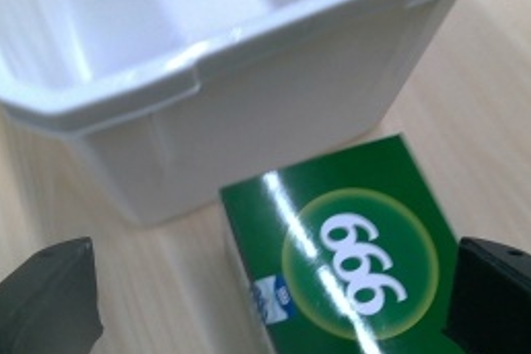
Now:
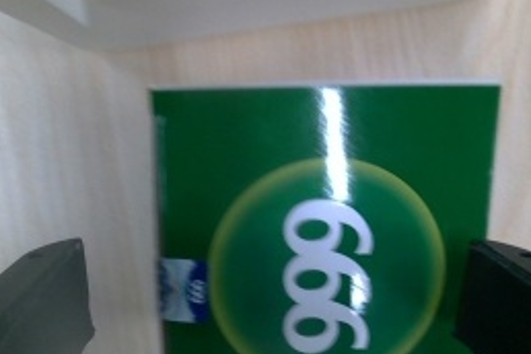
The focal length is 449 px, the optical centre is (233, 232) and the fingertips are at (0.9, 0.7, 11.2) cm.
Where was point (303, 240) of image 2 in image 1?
[335, 240]
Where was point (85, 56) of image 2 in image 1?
[147, 236]
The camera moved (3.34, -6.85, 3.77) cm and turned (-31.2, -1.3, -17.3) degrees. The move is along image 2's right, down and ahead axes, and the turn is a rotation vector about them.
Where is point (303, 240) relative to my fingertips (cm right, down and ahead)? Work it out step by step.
Match in image 1: (335, 240)
Lens distortion: small
Corrected for the turn = (335, 240) rotated by (31.2, 1.3, 17.3) degrees = (393, 14)
Parallax in y = 14 - 240 = -226 px
Pixels from centre = 14 - 232 = -218 px
Depth = (focal length * move down - pixels from centre * move ahead) / parallax = (449 * (-6.85) - (-218) * 3.77) / (-226) = (-3075.65 - (-821.86)) / (-226) = -2253.79 / (-226) = 10.0 cm
Right of the camera = (x - centre x) * depth / focal length = (303 - 233) * 10.0 / 449 = 1.6 cm
Down from the camera = (y - centre y) * depth / focal length = (240 - 232) * 10.0 / 449 = 0.2 cm
From the fingertips = (right, down, depth) - fingertips = (1.6, 0.2, 10.0) - (0.9, 0.7, 11.2) = (0.7, -0.5, -1.2) cm
Would closing now pinch that exact spot? yes
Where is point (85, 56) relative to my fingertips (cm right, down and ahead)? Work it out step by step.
Match in image 1: (147, 236)
Lens distortion: small
Corrected for the turn = (147, 236) rotated by (31.2, 1.3, 17.3) degrees = (188, -61)
Parallax in y = -61 - 56 = -117 px
Pixels from centre = -61 - 232 = -293 px
Depth = (focal length * move down - pixels from centre * move ahead) / parallax = (449 * (-6.85) - (-293) * 3.77) / (-117) = (-3075.65 - (-1104.61)) / (-117) = -1971.04 / (-117) = 16.8 cm
Right of the camera = (x - centre x) * depth / focal length = (85 - 233) * 16.8 / 449 = -5.5 cm
Down from the camera = (y - centre y) * depth / focal length = (56 - 232) * 16.8 / 449 = -6.6 cm
From the fingertips = (right, down, depth) - fingertips = (-5.5, -6.6, 16.8) - (0.9, 0.7, 11.2) = (-6.4, -7.3, 5.6) cm
Would closing now pinch that exact spot? no
